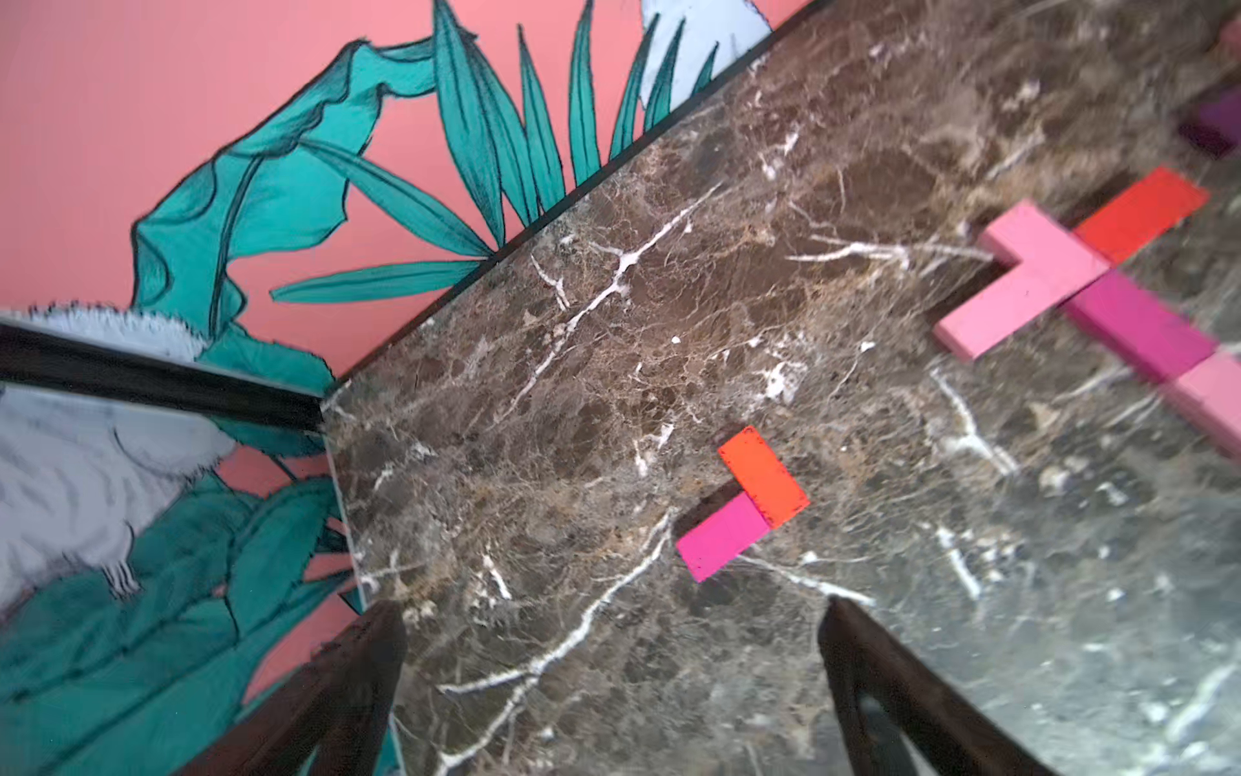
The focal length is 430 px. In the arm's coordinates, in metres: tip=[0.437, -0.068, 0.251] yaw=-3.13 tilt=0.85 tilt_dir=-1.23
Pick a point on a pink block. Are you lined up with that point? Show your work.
Pink block: pixel (734, 526)
Going straight down, the gripper lands at: (723, 559)
Offset right in the picture ≈ 0.009 m
Offset up in the picture ≈ 0.020 m
Picture right, in the arm's axes = (cos(yaw), sin(yaw)) = (cos(-3.13), sin(-3.13)) = (-1.000, -0.012)
Picture up, in the arm's axes = (-sin(yaw), cos(yaw)) = (0.012, -1.000)
Move = offset right × picture right + offset up × picture up = 0.009 × (-1.000, -0.012) + 0.020 × (0.012, -1.000) = (-0.009, -0.020) m
Target = tip + move = (0.437, -0.068) + (-0.009, -0.020) = (0.428, -0.088) m
Distance to move = √((-0.009)² + (-0.020)²) = 0.022 m
Lined up (within 0.02 m)? 0.022 ≥ 0.02, so no
